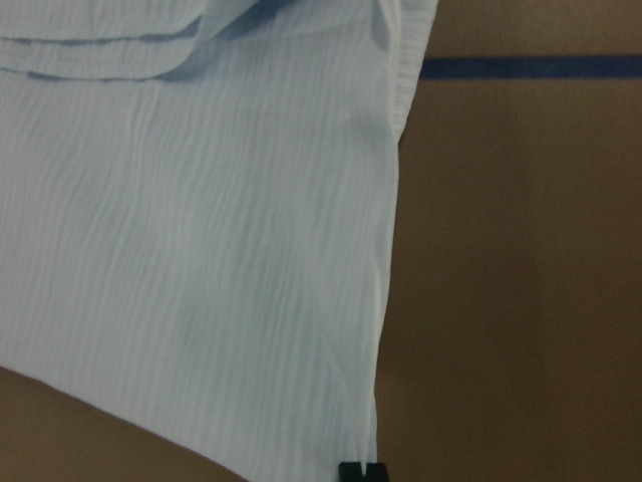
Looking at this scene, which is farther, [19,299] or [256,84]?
[19,299]

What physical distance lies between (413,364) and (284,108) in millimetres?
131

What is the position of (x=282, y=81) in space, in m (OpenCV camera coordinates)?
(-0.019, -0.075, 0.220)

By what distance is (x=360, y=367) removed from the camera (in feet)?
0.61

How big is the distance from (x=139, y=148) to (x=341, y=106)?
0.339 ft

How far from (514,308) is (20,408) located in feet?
0.84

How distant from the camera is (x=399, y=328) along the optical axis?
0.21 metres

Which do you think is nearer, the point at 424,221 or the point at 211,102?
the point at 424,221

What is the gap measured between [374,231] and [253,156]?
0.07 m

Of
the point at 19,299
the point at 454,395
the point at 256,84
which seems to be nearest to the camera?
the point at 454,395

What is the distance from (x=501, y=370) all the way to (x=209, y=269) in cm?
13.9

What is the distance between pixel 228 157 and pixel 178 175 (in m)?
0.03

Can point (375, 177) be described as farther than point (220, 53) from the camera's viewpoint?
No

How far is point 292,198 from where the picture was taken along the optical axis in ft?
0.70

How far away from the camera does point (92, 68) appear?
242 mm

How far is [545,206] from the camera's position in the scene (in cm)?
19.3

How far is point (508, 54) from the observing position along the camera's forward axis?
198mm

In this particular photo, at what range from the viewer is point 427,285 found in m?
0.20

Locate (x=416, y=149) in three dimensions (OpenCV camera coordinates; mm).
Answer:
(42, -40, 206)

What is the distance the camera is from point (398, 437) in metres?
0.20

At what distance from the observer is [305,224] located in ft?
0.68

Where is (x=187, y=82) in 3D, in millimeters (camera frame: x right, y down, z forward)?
(-67, -78, 231)

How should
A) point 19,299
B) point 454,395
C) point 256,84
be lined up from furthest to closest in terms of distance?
point 19,299, point 256,84, point 454,395
